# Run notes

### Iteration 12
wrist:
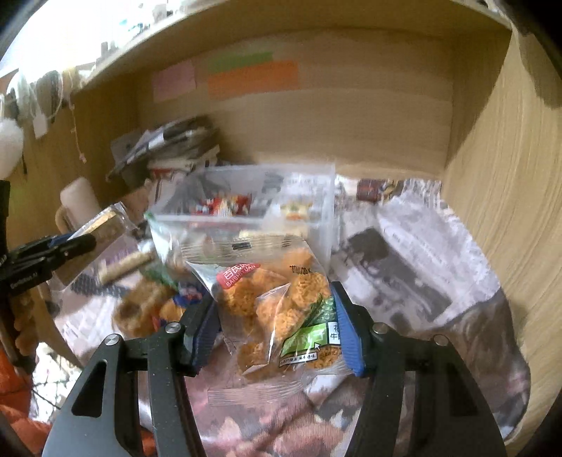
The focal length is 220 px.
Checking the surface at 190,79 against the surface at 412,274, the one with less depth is the surface at 412,274.
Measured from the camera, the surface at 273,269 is 12.4 cm away.

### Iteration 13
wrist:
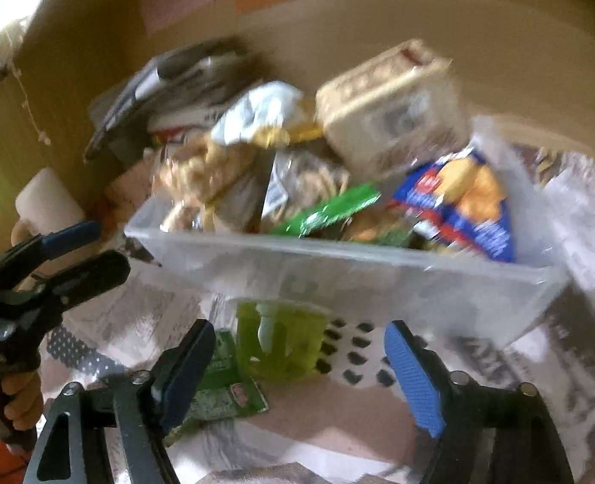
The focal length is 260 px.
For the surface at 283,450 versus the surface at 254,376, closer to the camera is the surface at 283,450.
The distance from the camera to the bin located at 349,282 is 11.8 cm.
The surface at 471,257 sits 11.1 cm from the camera.
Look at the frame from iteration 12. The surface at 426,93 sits 26.6 cm from the camera.
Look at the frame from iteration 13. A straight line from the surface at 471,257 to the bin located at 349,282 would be 6.5 cm long.
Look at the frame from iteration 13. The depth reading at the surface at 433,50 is 21.0 cm.
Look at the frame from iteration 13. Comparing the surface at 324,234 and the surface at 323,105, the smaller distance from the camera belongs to the surface at 323,105.
